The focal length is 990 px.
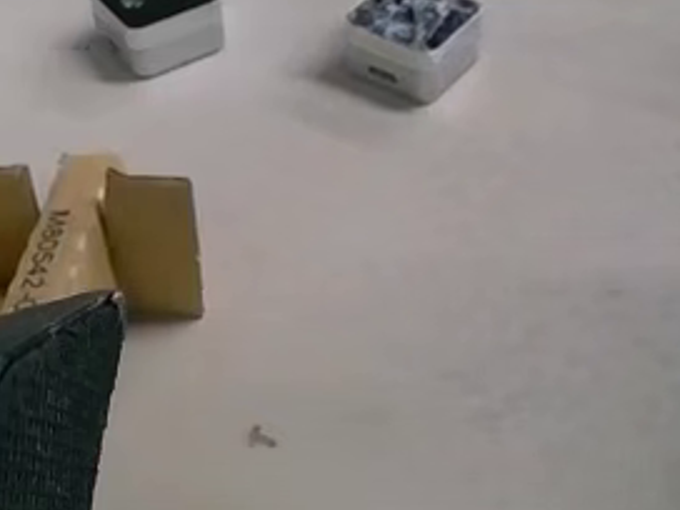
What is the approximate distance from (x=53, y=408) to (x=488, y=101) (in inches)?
11.39

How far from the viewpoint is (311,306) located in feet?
0.937

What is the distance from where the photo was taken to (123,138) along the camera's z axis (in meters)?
0.343

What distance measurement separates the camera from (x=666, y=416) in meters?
0.258

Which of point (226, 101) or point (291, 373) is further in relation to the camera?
point (226, 101)

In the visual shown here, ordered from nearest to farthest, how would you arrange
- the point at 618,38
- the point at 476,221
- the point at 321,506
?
1. the point at 321,506
2. the point at 476,221
3. the point at 618,38

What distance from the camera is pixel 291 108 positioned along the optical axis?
1.156 ft

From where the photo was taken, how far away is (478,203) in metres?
0.317

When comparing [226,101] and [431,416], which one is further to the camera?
[226,101]

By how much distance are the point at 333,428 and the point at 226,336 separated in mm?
43

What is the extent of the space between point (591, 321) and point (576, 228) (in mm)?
38

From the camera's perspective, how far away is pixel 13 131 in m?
0.347

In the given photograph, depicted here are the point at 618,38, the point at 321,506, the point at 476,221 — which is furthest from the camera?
the point at 618,38

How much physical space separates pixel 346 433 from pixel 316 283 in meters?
0.054

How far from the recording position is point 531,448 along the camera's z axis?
0.251 meters

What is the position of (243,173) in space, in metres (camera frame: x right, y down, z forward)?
(-0.032, -0.027, 0.328)

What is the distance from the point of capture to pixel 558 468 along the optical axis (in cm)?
24.7

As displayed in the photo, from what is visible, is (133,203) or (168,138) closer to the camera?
(133,203)

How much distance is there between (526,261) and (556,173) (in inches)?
1.70

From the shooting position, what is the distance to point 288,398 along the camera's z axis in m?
0.263

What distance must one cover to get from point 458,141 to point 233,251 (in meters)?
0.090

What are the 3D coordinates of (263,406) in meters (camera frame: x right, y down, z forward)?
(-0.020, 0.040, 0.261)

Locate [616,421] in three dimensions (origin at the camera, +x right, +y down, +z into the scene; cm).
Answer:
(7.2, 4.4, 25.7)
